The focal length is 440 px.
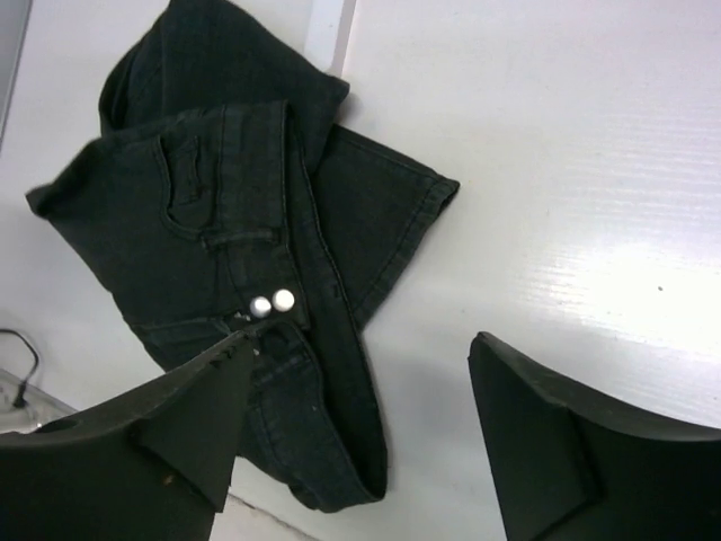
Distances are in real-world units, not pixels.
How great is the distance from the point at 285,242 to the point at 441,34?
7.70 inches

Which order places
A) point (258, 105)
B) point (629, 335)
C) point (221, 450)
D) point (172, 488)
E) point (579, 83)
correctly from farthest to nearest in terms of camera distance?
point (258, 105) > point (579, 83) > point (629, 335) > point (221, 450) > point (172, 488)

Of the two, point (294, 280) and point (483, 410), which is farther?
point (294, 280)

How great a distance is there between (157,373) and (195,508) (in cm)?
36.2

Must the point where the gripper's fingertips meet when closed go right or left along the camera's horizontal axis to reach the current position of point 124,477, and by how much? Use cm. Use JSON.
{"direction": "left", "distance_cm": 3.6}

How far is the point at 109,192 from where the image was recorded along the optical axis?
37.1 cm

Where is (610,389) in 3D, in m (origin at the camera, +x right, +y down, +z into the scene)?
(0.144, 0.068, 0.258)

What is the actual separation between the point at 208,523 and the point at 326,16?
0.37 metres

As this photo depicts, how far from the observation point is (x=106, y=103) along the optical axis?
1.339 ft

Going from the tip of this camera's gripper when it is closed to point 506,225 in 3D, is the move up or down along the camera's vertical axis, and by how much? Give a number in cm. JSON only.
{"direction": "up", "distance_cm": 5.5}

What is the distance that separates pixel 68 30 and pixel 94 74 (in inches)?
3.74

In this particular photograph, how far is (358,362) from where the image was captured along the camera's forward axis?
317mm

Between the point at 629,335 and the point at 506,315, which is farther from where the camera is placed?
the point at 506,315

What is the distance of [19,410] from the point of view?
1.576 ft

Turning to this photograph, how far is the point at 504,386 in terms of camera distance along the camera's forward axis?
113 mm

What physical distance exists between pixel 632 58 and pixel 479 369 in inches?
9.84

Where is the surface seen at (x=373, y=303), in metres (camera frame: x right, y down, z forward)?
(0.005, 0.022, 0.321)

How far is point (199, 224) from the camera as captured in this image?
332mm

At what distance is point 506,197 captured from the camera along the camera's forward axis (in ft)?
0.97

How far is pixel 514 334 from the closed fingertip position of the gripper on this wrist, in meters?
0.17

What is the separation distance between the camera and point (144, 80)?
1.291 ft

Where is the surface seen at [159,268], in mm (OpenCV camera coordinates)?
(-164, -4, 351)

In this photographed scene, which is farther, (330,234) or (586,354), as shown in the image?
(330,234)

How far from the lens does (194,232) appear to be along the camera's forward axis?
33.3 cm

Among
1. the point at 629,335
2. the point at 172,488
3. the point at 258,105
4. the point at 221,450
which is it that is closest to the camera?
the point at 172,488

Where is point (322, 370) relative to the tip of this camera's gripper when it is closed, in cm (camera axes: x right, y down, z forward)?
(-3.0, 4.7, 17.4)

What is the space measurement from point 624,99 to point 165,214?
1.075ft
